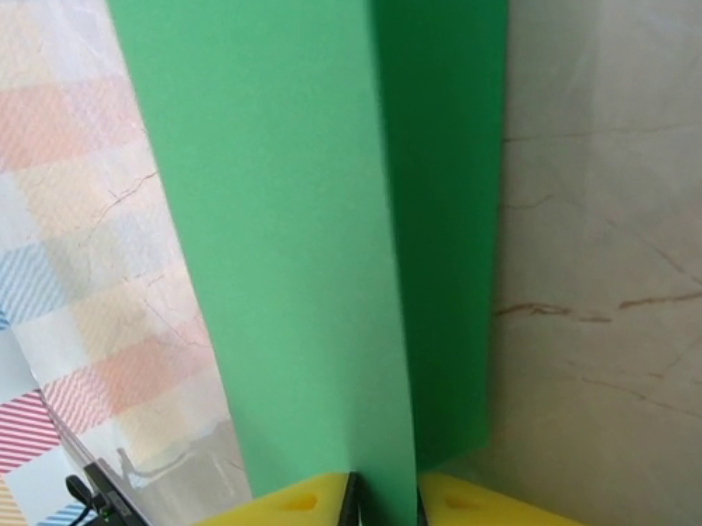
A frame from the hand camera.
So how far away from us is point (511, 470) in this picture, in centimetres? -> 8.6 cm
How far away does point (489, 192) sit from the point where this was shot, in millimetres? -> 69 mm
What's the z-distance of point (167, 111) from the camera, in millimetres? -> 117 mm
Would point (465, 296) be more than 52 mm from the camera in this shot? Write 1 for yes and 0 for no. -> 1
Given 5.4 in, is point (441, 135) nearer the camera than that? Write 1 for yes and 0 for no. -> 1
